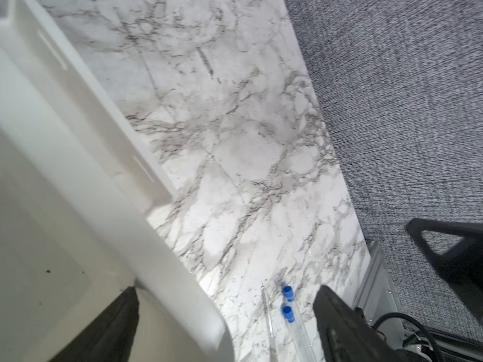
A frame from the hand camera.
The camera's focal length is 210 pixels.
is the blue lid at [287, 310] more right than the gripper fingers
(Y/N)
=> Y
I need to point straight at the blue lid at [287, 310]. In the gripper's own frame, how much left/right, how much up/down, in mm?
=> 102 mm to the right and 245 mm down.
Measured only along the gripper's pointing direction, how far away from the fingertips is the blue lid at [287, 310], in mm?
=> Approx. 155 mm.
